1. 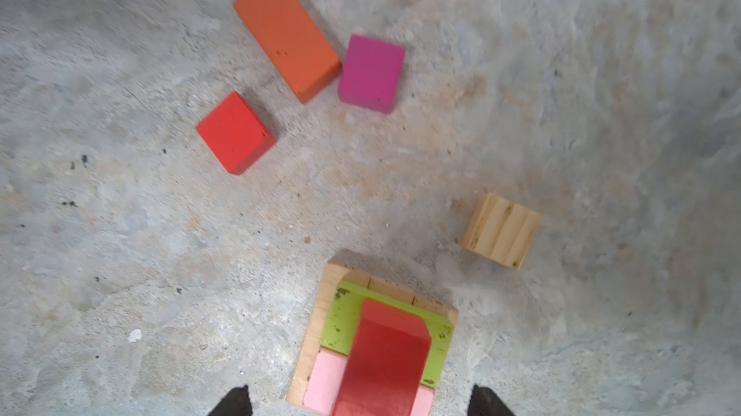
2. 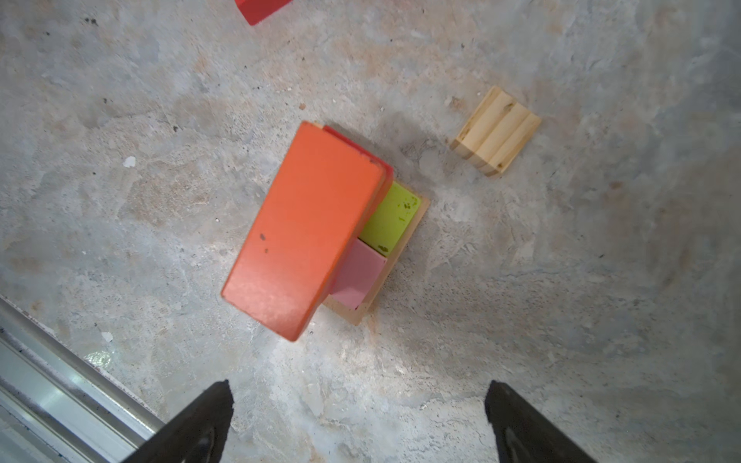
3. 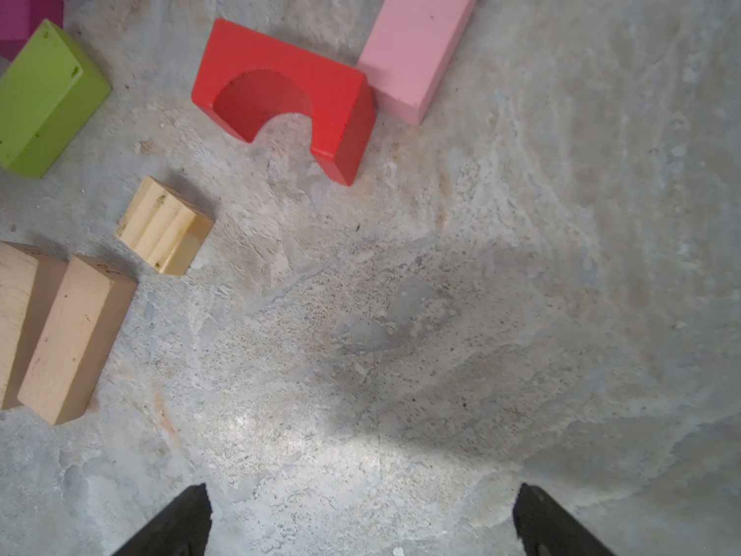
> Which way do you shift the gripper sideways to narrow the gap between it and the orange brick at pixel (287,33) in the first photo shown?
left
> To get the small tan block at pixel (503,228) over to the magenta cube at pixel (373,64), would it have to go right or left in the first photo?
left
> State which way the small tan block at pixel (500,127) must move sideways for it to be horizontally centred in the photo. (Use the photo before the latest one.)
left
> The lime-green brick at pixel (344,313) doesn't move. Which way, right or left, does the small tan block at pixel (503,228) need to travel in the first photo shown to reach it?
left
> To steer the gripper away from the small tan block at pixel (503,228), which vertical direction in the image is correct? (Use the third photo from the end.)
down
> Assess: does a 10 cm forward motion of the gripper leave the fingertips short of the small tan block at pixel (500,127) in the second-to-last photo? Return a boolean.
false
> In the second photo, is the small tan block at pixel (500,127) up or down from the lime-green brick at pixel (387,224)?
up
